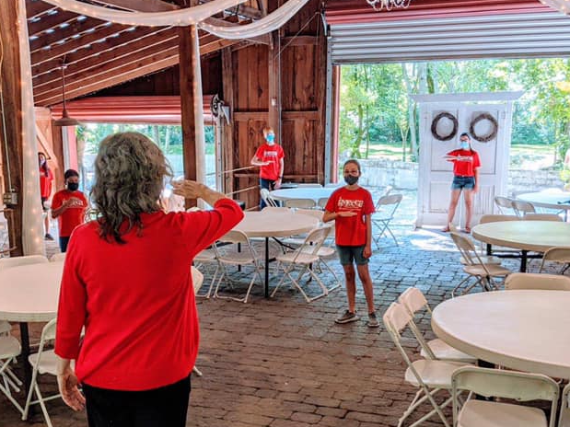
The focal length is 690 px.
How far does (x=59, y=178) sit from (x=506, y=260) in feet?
31.4

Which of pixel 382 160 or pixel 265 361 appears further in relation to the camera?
pixel 382 160

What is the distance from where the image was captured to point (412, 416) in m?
4.42

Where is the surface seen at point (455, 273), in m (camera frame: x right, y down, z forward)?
(2.00, 0.71, 8.31)

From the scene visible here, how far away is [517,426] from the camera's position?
327 cm

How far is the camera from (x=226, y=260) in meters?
7.31

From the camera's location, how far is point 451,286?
770cm

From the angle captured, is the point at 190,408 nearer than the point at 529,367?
No

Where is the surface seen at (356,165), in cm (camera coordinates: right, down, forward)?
(63, -42, 621)

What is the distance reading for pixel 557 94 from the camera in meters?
20.8

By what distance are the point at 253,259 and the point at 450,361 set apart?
3.50 metres

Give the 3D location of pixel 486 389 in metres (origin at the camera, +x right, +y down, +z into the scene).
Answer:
(0.91, 0.80, 3.17)

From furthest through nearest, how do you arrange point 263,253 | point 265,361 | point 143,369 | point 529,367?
point 263,253
point 265,361
point 529,367
point 143,369

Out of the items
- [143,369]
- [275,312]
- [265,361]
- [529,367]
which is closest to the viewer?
[143,369]

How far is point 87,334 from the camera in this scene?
2.16m

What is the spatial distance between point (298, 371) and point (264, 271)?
306 centimetres

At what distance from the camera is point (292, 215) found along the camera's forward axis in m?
7.89

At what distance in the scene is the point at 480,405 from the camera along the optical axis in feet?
11.4

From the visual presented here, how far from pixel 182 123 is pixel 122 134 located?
6.68 meters

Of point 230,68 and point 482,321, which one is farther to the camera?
point 230,68

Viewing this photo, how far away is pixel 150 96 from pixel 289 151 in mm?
3158

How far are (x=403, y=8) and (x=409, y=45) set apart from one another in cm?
62

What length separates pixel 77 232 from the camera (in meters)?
2.17
